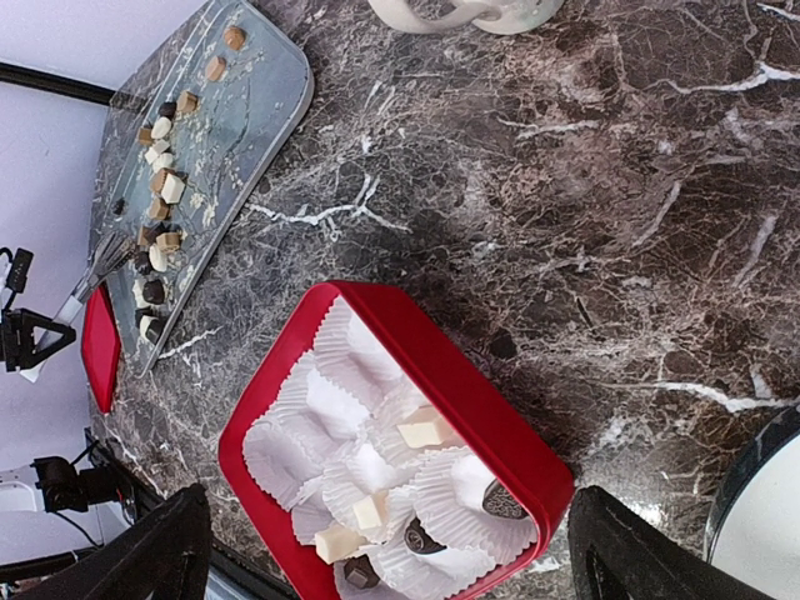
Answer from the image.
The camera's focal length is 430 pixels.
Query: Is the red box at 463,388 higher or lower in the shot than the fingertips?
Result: Higher
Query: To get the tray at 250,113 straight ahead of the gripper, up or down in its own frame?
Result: Up
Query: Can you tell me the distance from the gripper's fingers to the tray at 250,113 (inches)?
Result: 15.1 inches
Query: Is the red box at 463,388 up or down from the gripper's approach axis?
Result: Down
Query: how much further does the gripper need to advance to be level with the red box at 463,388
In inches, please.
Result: 4.2 inches
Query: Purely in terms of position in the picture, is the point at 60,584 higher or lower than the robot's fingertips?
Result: Lower
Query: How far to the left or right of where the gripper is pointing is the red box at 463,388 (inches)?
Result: Right: 1.4 inches
